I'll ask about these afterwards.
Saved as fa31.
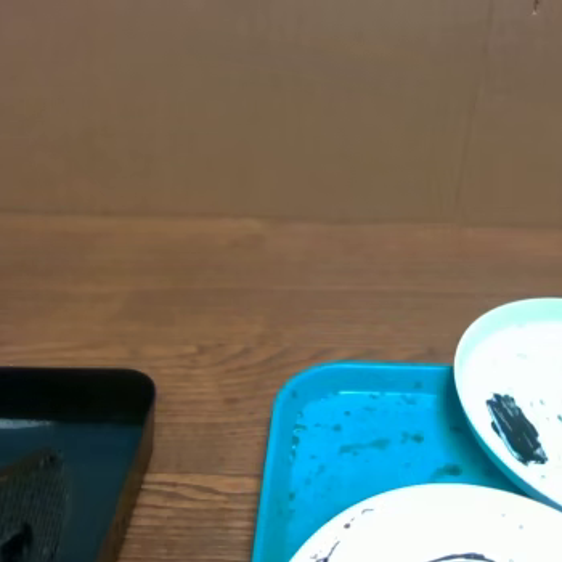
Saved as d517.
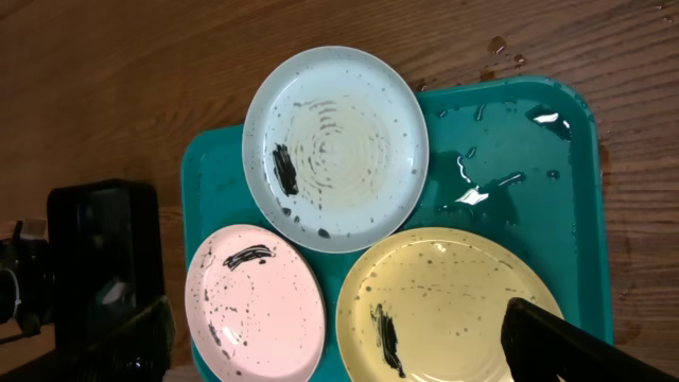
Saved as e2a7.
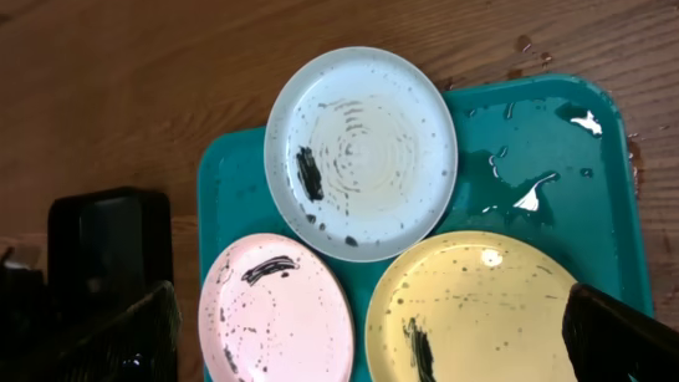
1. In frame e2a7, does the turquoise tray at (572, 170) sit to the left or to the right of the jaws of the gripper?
right
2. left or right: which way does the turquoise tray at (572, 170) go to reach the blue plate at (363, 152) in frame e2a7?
left
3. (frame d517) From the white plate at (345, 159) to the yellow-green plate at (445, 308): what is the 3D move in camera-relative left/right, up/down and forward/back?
right: 86 mm / down: 130 mm / back: 30 mm
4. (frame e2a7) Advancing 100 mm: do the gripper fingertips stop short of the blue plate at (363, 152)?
yes
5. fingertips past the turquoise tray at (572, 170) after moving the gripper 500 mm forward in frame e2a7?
yes
